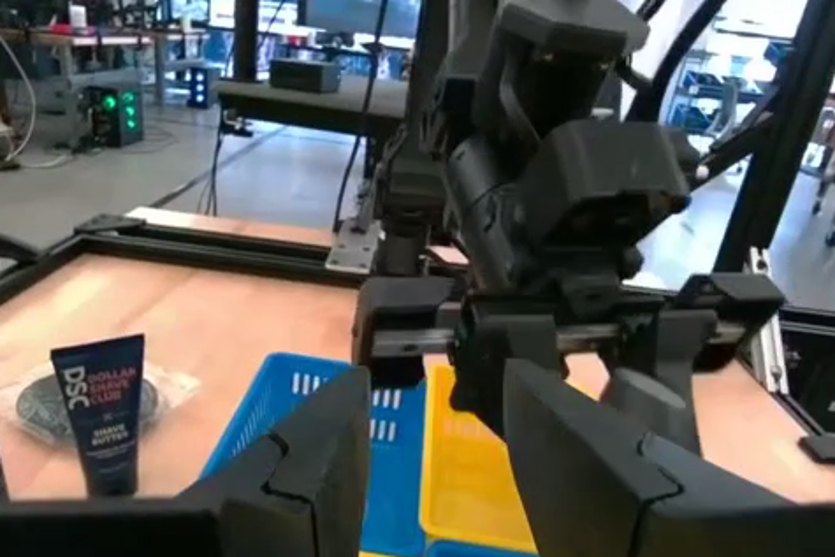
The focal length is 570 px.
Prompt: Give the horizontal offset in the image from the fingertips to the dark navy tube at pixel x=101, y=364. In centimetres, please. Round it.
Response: Left: 16 cm

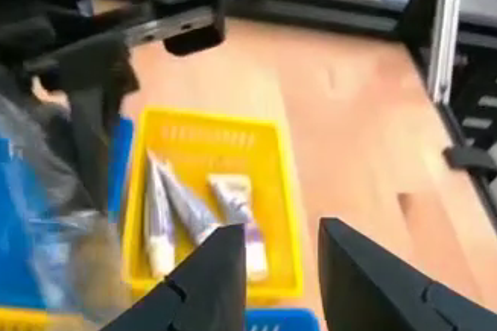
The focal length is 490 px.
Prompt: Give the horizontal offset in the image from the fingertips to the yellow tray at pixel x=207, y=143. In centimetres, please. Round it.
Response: Left: 3 cm

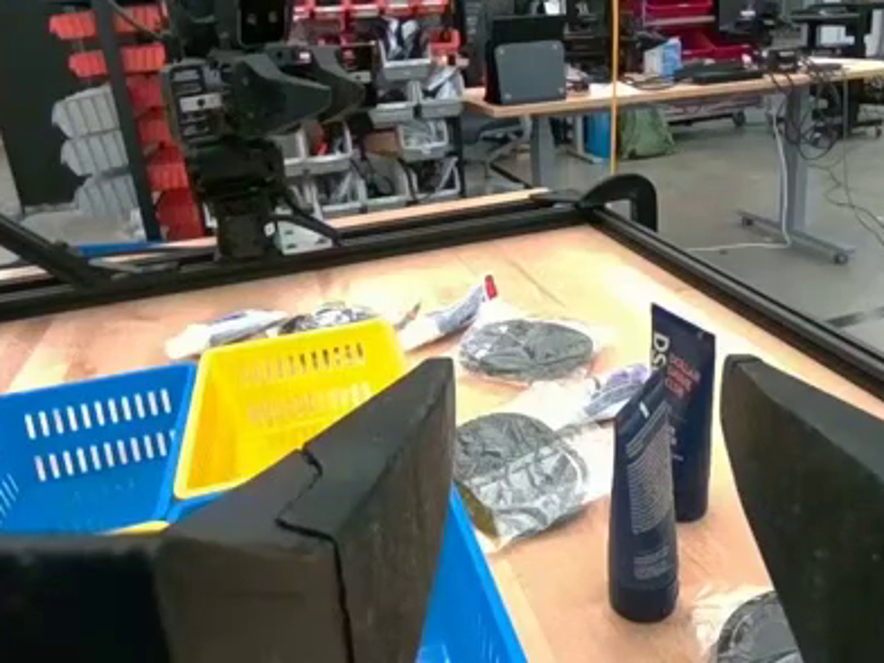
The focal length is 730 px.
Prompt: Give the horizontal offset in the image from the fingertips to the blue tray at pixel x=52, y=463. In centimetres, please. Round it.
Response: Left: 27 cm

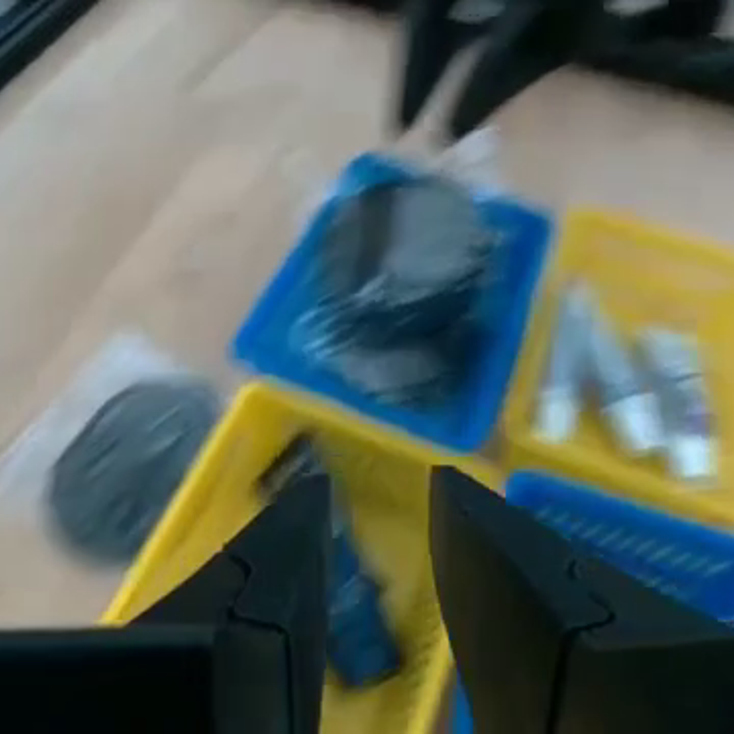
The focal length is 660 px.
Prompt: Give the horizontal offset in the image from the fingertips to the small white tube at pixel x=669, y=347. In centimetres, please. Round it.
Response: Right: 18 cm

